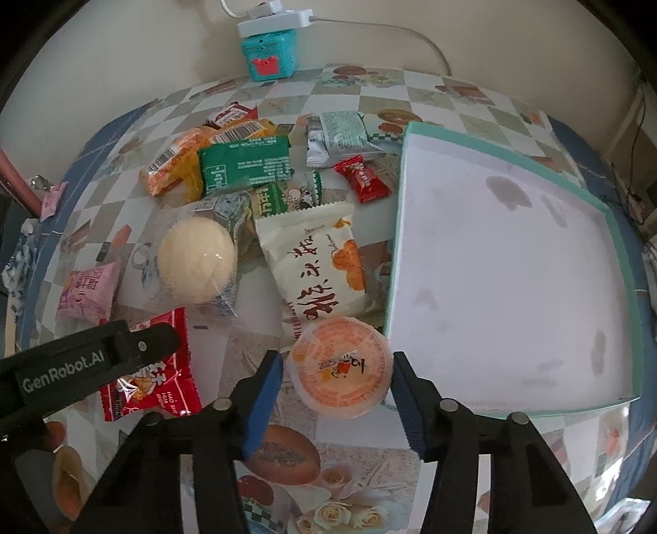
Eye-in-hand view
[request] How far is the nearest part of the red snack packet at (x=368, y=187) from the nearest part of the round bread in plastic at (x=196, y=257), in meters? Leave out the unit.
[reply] 0.096
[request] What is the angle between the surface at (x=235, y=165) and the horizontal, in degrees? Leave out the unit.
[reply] 38
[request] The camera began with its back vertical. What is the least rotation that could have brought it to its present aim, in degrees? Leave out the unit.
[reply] 64
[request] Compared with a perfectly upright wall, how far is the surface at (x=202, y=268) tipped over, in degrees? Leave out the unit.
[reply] 53
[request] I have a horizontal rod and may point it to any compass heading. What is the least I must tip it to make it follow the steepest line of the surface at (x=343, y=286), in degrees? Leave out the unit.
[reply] 6
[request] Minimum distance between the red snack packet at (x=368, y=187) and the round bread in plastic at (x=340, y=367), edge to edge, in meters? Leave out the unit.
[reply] 0.100
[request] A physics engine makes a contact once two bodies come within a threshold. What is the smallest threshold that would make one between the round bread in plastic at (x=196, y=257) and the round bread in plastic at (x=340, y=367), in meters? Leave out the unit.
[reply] 0.061
